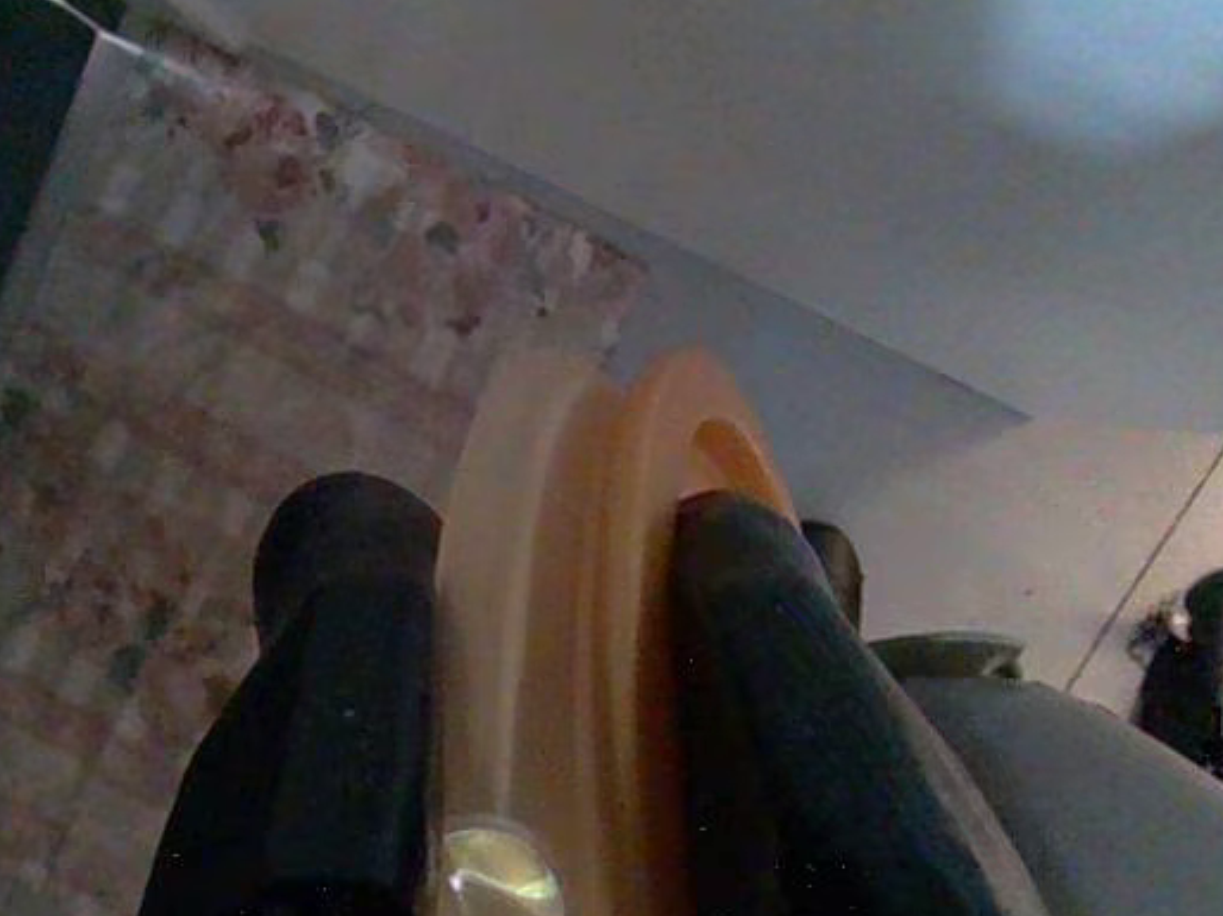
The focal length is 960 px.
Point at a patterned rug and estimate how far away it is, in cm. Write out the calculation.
Location: (281, 298)
Endpoints: (36, 881), (401, 143)
Apparent span = √((401 - 36)² + (881 - 143)²) = 823 px
Actual span ≈ 63.9 cm
Distance from the camera = focal length · actual span / apparent span = 960 · 63.9 / 823 = 74.5 cm
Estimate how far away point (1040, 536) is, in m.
0.62
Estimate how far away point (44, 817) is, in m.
0.76
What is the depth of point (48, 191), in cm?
70.3
